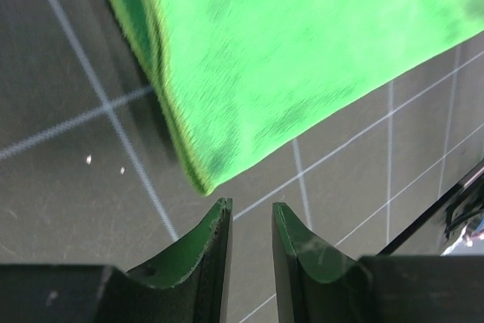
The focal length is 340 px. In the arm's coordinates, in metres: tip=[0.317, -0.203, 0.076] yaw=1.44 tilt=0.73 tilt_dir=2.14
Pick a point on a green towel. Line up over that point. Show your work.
Green towel: pixel (253, 45)
Going straight down, the gripper lands at: (209, 173)
Offset right in the picture ≈ 0.032 m
Offset up in the picture ≈ 0.061 m
Picture right, in the arm's axes = (cos(yaw), sin(yaw)) = (cos(1.44), sin(1.44)) = (0.130, 0.991)
Picture up, in the arm's axes = (-sin(yaw), cos(yaw)) = (-0.991, 0.130)
Move = offset right × picture right + offset up × picture up = 0.032 × (0.130, 0.991) + 0.061 × (-0.991, 0.130) = (-0.056, 0.040) m
Target = tip + move = (0.317, -0.203) + (-0.056, 0.040) = (0.261, -0.163) m
Distance to move = √((-0.056)² + 0.040²) = 0.069 m
Lined up already (within 0.02 m)? 0.069 ≥ 0.02, so no
